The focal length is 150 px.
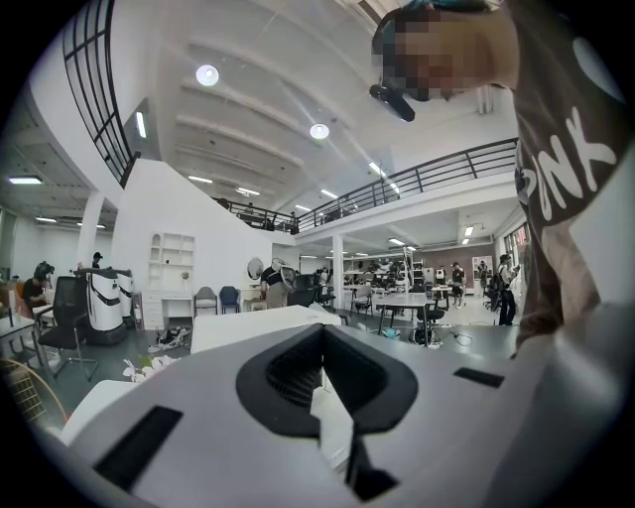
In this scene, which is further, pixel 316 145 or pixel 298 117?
pixel 316 145

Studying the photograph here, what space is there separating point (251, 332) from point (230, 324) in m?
0.09

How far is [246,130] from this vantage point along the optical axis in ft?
13.88

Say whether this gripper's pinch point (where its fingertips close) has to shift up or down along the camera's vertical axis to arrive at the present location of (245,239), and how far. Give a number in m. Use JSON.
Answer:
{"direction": "up", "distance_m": 0.396}

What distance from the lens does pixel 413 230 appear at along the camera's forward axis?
4363mm

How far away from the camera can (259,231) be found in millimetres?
5121

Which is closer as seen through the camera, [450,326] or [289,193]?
[450,326]

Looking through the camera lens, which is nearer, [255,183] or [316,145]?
[316,145]

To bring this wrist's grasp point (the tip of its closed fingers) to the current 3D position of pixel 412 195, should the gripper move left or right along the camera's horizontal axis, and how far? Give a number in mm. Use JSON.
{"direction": "right", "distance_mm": 2050}

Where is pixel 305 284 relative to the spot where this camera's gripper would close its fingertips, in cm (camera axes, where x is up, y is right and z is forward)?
(-29.3, -16.0, 149.8)

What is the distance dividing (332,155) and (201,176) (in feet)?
20.40

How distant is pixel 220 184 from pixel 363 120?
694.4 centimetres

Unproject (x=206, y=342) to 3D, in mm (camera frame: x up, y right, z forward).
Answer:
(-205, -254, 263)

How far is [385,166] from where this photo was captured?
5470 millimetres

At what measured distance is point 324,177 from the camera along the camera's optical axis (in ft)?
21.05

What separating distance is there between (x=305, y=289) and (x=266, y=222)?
190.98 inches

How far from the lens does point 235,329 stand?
356 mm

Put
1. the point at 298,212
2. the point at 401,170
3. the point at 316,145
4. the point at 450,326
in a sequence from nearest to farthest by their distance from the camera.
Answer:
the point at 450,326 → the point at 401,170 → the point at 316,145 → the point at 298,212

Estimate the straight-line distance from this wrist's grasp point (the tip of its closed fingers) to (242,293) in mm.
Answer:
3594

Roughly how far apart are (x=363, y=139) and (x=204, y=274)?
6241 mm

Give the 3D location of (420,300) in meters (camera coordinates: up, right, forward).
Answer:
(-0.690, 1.464, 1.882)

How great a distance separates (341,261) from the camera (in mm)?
4611

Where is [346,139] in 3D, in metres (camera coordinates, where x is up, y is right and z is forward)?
(3.999, 0.976, 4.512)

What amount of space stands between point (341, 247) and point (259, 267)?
2.53 metres

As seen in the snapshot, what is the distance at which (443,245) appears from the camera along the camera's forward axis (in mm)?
5893

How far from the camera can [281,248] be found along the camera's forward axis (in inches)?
256.89

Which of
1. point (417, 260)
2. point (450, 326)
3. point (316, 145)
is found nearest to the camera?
point (450, 326)
